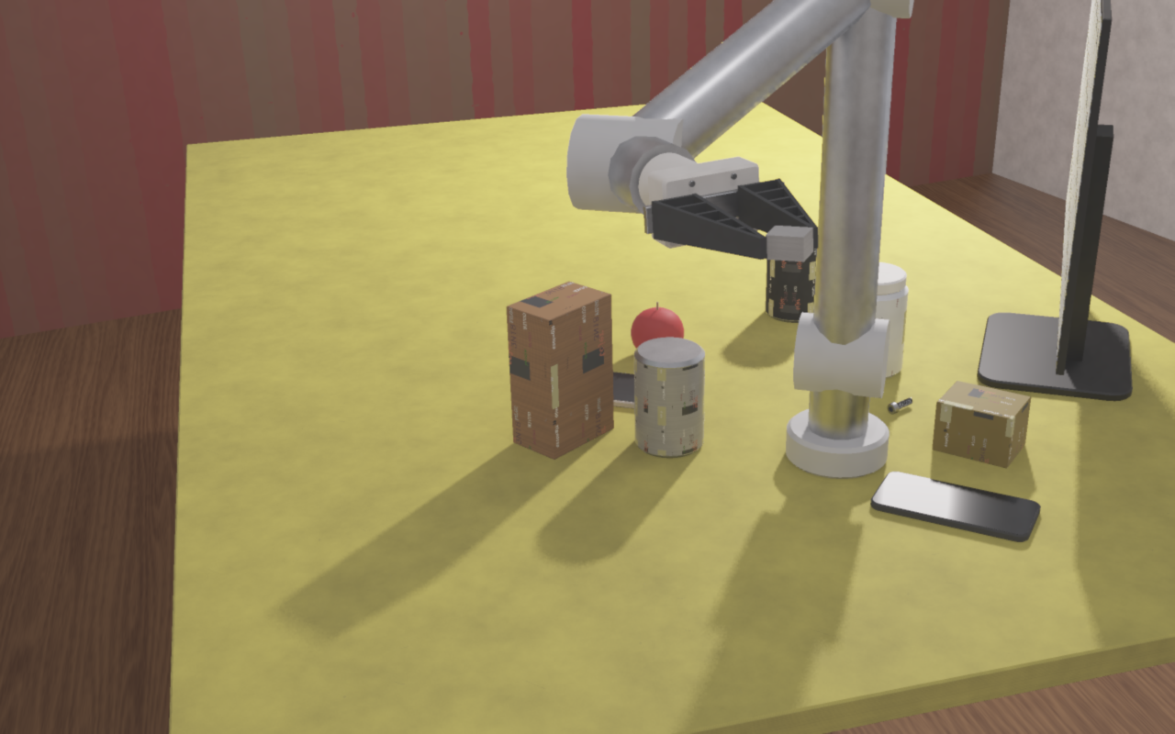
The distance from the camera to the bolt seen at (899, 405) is 1.48 meters.
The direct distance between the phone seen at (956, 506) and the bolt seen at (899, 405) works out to 0.22 meters.
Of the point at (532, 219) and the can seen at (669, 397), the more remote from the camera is the point at (532, 219).
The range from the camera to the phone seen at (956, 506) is 1.28 meters.
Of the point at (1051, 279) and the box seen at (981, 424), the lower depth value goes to the box seen at (981, 424).
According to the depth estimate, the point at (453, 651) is 1.11 meters from the camera.
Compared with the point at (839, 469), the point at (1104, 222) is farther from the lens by 3.54 meters.
